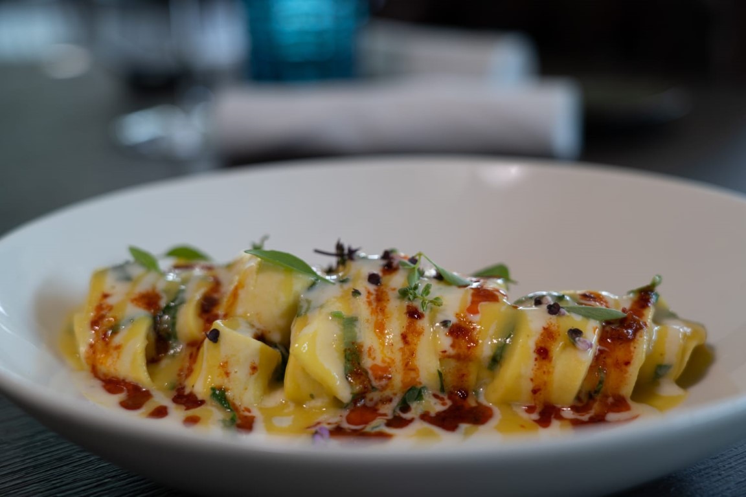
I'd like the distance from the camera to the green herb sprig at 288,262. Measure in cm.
About 35 cm.
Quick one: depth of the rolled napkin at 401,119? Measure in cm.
About 66 cm.
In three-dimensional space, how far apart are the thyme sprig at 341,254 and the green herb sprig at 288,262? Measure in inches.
About 1 in.
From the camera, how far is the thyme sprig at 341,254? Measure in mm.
About 367 mm.
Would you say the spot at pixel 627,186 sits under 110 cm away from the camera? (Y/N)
Y.
